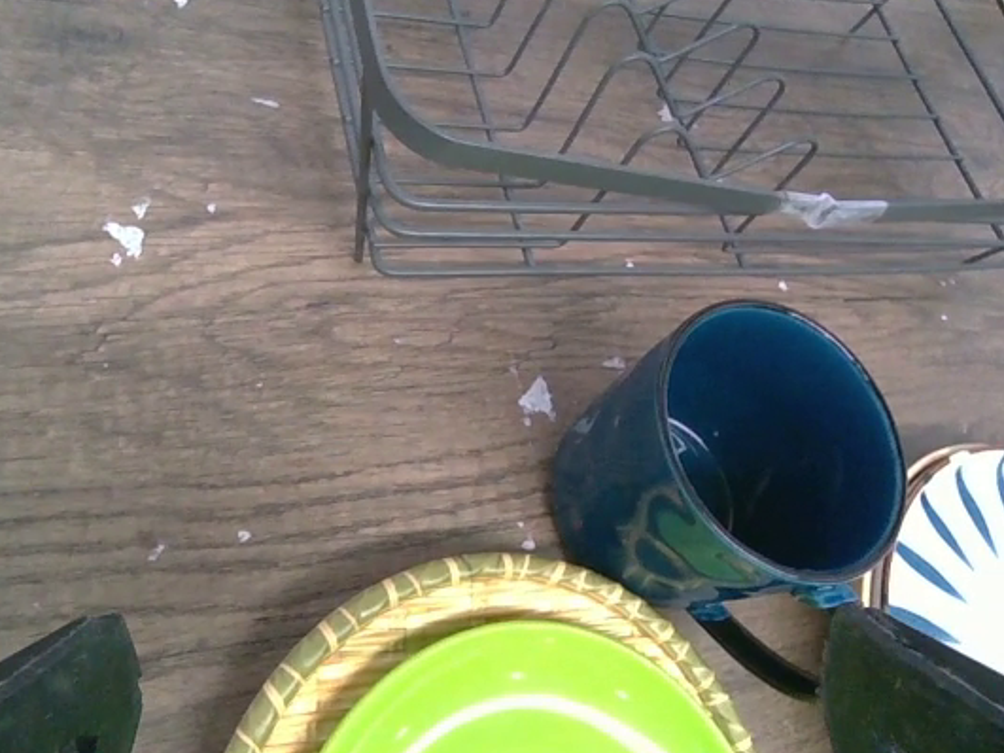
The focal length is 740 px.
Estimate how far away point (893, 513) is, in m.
0.223
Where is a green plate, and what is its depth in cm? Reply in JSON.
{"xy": [528, 725], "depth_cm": 22.5}
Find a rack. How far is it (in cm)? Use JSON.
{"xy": [615, 101], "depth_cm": 38.2}
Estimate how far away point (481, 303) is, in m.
0.305
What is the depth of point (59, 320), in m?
0.245
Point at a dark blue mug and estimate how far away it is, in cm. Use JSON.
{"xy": [734, 473], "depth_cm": 29.3}
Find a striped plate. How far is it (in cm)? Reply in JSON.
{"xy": [978, 570], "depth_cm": 30.7}
